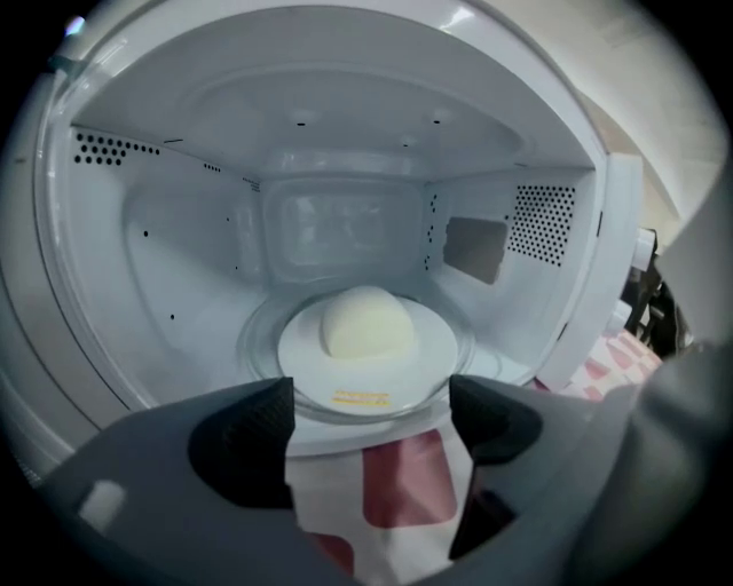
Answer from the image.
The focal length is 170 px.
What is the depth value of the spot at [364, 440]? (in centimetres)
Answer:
Depth: 10.1 centimetres.
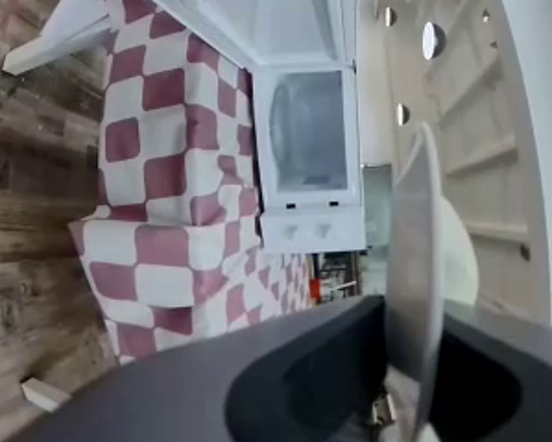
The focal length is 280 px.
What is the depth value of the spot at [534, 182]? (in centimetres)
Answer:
Depth: 122.2 centimetres.
